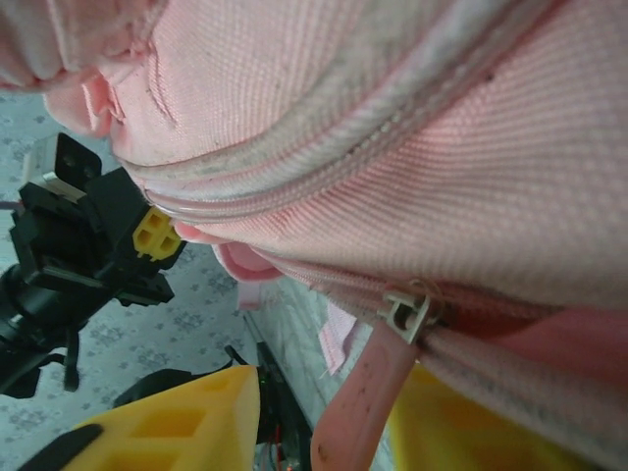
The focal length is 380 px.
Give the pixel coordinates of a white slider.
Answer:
(407, 314)

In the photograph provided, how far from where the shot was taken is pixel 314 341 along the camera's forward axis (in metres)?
0.248

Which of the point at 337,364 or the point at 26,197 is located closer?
the point at 337,364

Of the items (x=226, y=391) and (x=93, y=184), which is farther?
(x=93, y=184)

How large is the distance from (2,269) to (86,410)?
0.860ft

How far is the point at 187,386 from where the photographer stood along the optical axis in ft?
0.259

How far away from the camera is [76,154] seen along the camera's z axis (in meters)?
0.286

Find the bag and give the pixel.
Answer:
(392, 118)

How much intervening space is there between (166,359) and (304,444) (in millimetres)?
439

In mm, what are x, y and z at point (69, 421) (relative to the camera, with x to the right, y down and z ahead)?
(-402, 303, 620)

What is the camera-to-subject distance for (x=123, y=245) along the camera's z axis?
22.8 cm

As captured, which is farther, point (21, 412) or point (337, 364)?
point (21, 412)

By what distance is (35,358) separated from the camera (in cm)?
25.2

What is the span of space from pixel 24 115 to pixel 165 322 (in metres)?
0.385

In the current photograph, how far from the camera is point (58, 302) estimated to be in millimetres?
235

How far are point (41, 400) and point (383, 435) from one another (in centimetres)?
66.8

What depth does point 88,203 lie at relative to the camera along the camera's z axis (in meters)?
0.244

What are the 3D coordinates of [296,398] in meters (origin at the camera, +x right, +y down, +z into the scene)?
(-0.016, 0.140, 0.328)

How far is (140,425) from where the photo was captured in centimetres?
6.6
